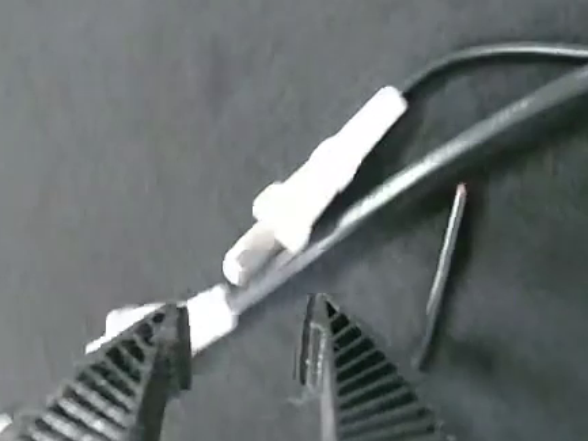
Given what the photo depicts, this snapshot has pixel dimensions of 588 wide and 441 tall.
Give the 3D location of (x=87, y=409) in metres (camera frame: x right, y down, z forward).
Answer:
(-0.032, 0.030, 0.094)

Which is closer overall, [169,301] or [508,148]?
[508,148]

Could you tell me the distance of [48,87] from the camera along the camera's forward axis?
0.207 meters

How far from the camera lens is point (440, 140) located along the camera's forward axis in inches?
5.56

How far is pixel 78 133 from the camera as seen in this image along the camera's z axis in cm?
20.1

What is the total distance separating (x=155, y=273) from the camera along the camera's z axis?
0.187 m

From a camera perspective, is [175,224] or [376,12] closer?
[376,12]

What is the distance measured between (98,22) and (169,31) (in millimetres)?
30

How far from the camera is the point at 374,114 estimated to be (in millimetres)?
145

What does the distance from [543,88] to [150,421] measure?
100 millimetres

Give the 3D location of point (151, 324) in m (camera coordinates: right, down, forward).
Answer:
(-0.028, 0.021, 0.119)

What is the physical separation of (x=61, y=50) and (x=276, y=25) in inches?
3.30

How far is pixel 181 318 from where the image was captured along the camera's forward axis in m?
0.124

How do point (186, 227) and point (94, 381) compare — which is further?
point (186, 227)

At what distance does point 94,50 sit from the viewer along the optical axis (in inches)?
7.67

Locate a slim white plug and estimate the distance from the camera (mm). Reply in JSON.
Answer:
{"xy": [323, 181], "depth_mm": 149}

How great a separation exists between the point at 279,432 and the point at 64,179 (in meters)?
0.110

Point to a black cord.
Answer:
[497, 114]

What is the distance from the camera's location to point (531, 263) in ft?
0.437
